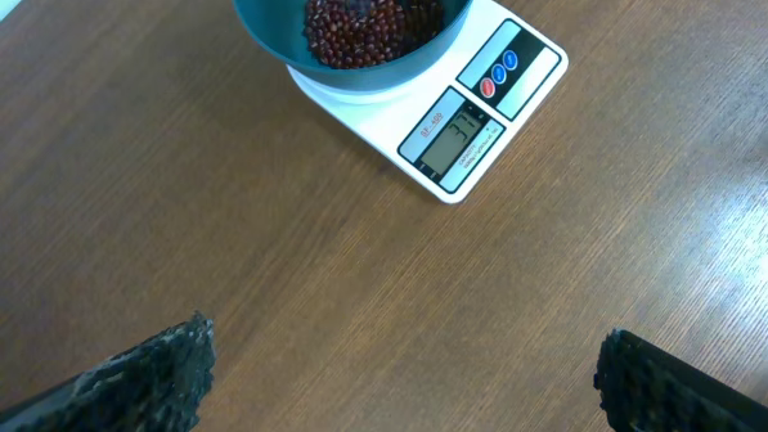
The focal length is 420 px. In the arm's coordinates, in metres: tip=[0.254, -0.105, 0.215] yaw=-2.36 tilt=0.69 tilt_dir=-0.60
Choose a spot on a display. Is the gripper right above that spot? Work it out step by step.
Display: at (456, 136)
Spot straight below the gripper: (454, 313)
Gap right in the picture ≈ 0.003 m
Gap up in the picture ≈ 0.131 m
Picture right, in the arm's axes = (cos(yaw), sin(yaw)) = (cos(-2.36), sin(-2.36)) = (-0.710, -0.704)
Picture up, in the arm's axes = (-sin(yaw), cos(yaw)) = (0.704, -0.710)
Move = gap right × picture right + gap up × picture up = 0.003 × (-0.710, -0.704) + 0.131 × (0.704, -0.710) = (0.090, -0.095) m
New position = tip + move = (0.254, -0.105) + (0.090, -0.095) = (0.344, -0.200) m
Distance to move = √(0.090² + (-0.095)²) = 0.131 m
Lined up (within 0.02 m)? 0.131 ≥ 0.02, so no
